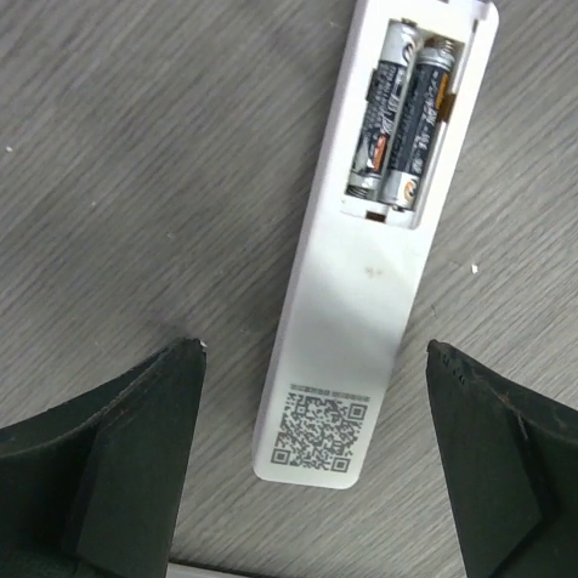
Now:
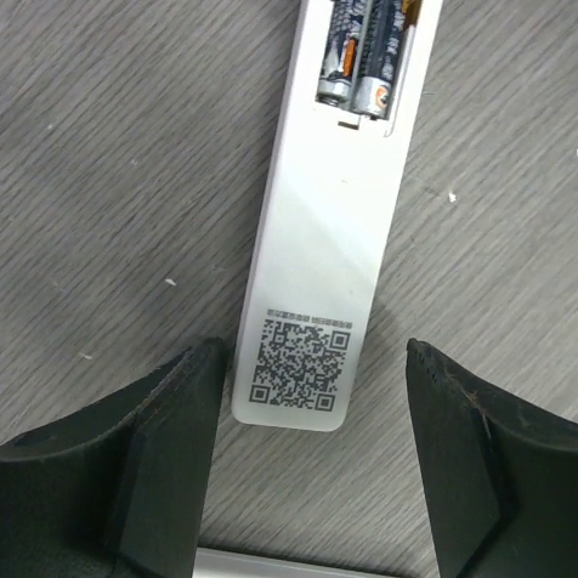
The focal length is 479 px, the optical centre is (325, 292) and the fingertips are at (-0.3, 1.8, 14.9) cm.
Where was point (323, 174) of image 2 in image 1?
[349, 260]
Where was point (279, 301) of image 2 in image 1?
[302, 377]
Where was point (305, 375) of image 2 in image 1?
[323, 441]
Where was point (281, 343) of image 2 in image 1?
[302, 413]
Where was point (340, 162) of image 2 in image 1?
[366, 249]
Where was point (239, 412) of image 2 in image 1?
[261, 471]
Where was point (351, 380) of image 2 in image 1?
[366, 445]
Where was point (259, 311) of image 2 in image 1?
[283, 385]
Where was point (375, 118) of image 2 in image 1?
[402, 209]
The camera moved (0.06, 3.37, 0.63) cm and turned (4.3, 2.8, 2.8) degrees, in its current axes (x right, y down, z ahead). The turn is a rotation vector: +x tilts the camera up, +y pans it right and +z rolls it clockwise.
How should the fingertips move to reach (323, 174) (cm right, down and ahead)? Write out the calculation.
Same point in image 1: (349, 260)
Lens distortion: small
Corrected for the turn = (349, 260) rotated by (-4.3, -2.8, -2.8) degrees = (325, 295)
Parallax in y = 295 − 174 = 121 px
Pixels from centre = 295 − 292 = 3 px
Depth = (focal length × move down − pixels from centre × move ahead) ÷ parallax = (479 × 3.37 − 3 × 0.63) ÷ 121 = (1614.23 − 1.89) ÷ 121 = 1612.34 ÷ 121 = 13.3 cm
Right of the camera = (x − centre x) × depth ÷ focal length = (323 − 325) × 13.3 ÷ 479 = -0.1 cm
Down from the camera = (y − centre y) × depth ÷ focal length = (174 − 292) × 13.3 ÷ 479 = -3.3 cm
Offset = (right, down, depth) − fingertips = (-0.1, -3.3, 13.3) − (-0.3, 1.8, 14.9) = (0.2, -5.1, -1.6) cm
Would the fingertips close on that exact spot? no
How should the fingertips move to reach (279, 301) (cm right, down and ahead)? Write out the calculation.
Same point in image 1: (302, 377)
Lens distortion: small
Corrected for the turn = (302, 377) rotated by (-4.3, -2.8, -2.8) degrees = (283, 417)
Parallax in y = 417 − 301 = 116 px
Pixels from centre = 417 − 292 = 125 px
Depth = (focal length × move down − pixels from centre × move ahead) ÷ parallax = (479 × 3.37 − 125 × 0.63) ÷ 116 = (1614.23 − 78.75) ÷ 116 = 1535.48 ÷ 116 = 13.2 cm
Right of the camera = (x − centre x) × depth ÷ focal length = (279 − 325) × 13.2 ÷ 479 = -1.3 cm
Down from the camera = (y − centre y) × depth ÷ focal length = (301 − 292) × 13.2 ÷ 479 = 0.2 cm
Offset = (right, down, depth) − fingertips = (-1.3, 0.2, 13.2) − (-0.3, 1.8, 14.9) = (-1.0, -1.6, -1.7) cm
Would the fingertips close on that exact spot? no
